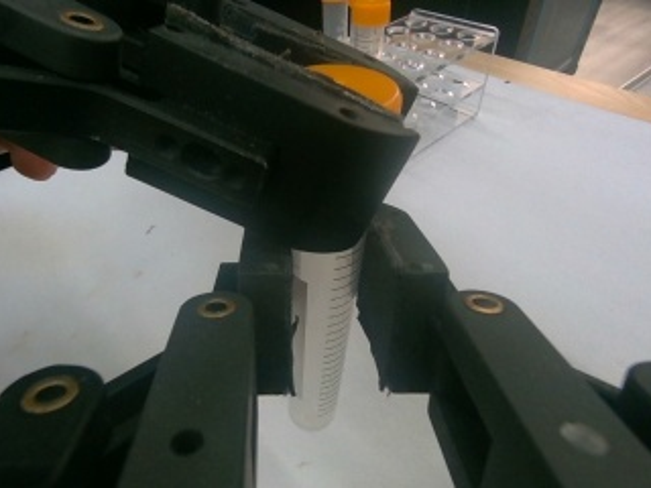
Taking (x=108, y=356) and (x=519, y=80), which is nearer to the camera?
(x=108, y=356)

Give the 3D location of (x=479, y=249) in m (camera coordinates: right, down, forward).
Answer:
(0.092, 0.003, 0.275)

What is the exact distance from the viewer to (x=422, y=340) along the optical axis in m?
0.079

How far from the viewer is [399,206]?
304mm

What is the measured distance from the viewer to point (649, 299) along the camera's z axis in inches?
9.74

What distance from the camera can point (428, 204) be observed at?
305 mm

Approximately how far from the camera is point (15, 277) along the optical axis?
0.257 meters

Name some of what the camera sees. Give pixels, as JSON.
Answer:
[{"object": "tube", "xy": [324, 336]}]

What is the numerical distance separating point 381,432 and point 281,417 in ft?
0.145

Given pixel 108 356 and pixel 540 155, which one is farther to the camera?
pixel 540 155

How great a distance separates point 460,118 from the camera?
383 millimetres

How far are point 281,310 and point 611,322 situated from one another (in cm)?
22.7

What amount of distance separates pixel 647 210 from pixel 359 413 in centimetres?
23.9

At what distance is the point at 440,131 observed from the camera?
1.202 ft

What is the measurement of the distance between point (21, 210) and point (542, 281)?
0.347 meters

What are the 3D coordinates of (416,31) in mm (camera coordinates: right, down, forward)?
(70, -167, 351)

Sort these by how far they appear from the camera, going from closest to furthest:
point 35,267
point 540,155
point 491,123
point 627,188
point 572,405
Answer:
point 572,405, point 35,267, point 627,188, point 540,155, point 491,123

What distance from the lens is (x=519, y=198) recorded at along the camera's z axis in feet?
1.020
